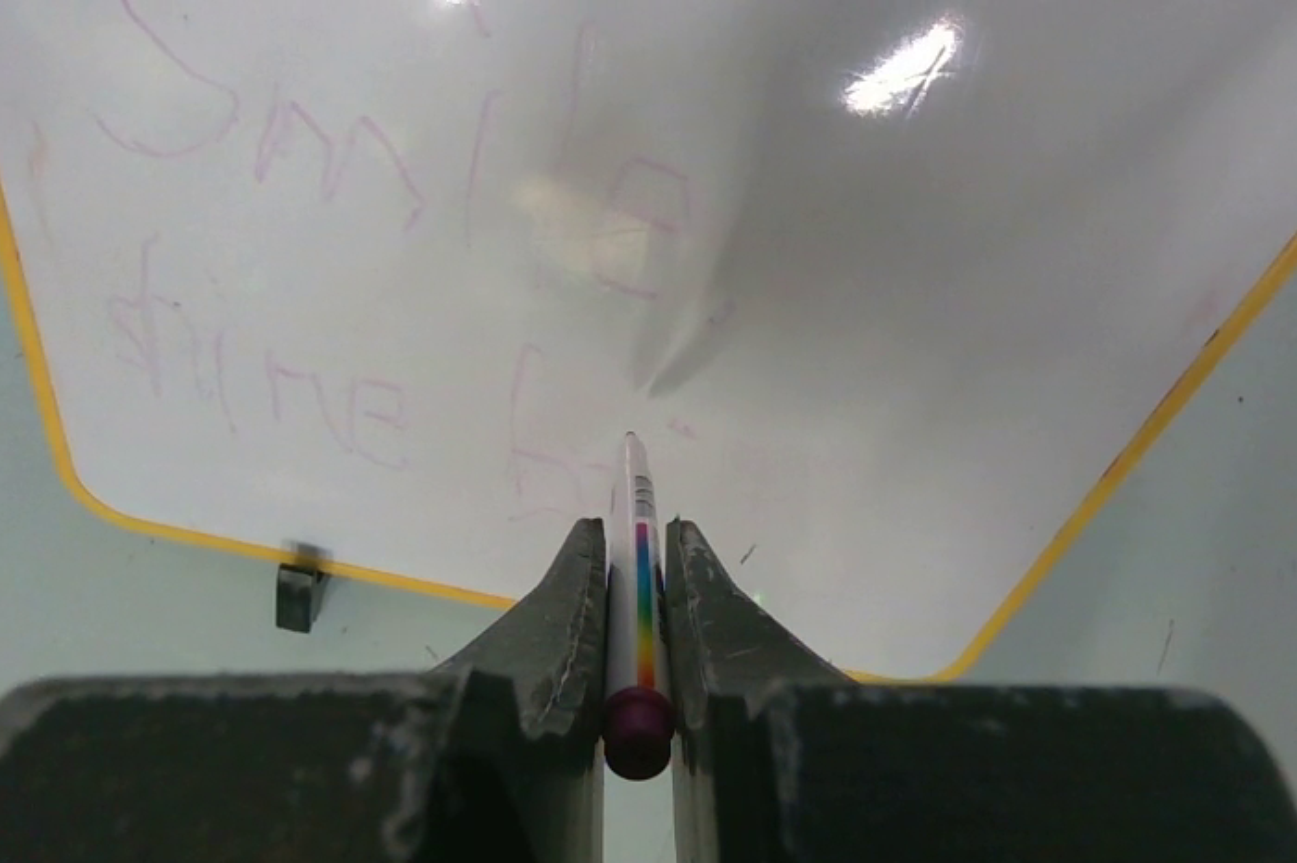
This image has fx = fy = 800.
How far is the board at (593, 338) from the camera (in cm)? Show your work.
Physical size ≈ 36.0 cm
Opposite edges: (21, 338), (1233, 338)
Apparent size = 1233 - 21 = 1212 px
Distance from the camera = focal length · physical size / apparent size = 800 · 36.0 / 1212 = 23.8 cm
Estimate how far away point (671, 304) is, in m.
0.227
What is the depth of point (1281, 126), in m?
0.191
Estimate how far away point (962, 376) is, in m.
0.237
